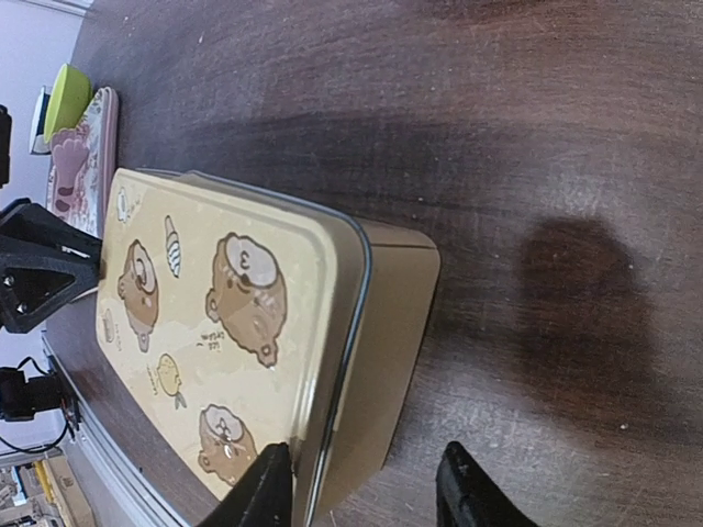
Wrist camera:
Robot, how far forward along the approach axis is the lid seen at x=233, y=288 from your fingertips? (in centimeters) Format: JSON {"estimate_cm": 3.2}
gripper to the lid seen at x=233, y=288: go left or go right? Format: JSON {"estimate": "left"}
